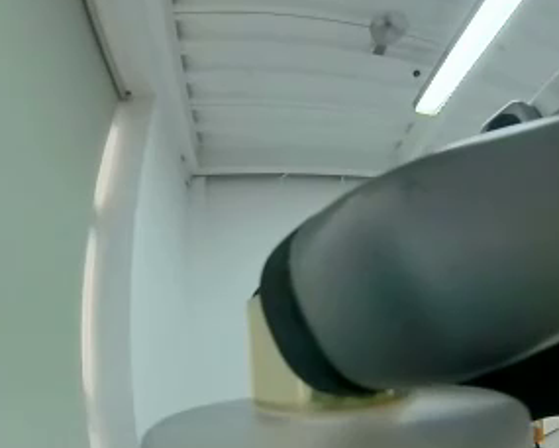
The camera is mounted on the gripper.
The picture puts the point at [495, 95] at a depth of 7.6 feet.
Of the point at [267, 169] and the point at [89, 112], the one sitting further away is the point at [267, 169].
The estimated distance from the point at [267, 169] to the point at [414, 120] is 5.0 feet.
